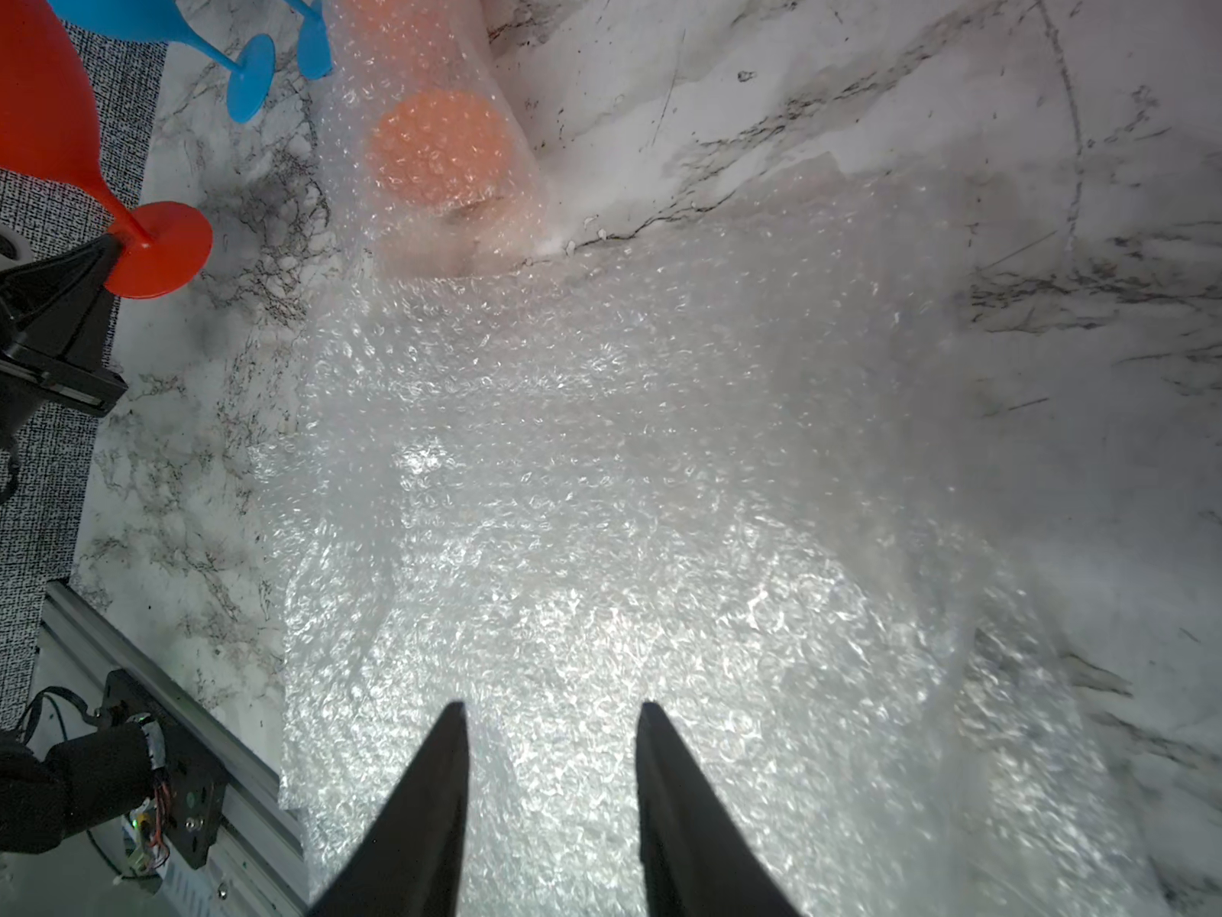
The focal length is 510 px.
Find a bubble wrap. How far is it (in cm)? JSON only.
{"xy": [605, 491], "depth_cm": 24.0}
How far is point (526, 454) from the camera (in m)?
0.258
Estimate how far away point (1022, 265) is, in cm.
18.1
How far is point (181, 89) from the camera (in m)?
0.569
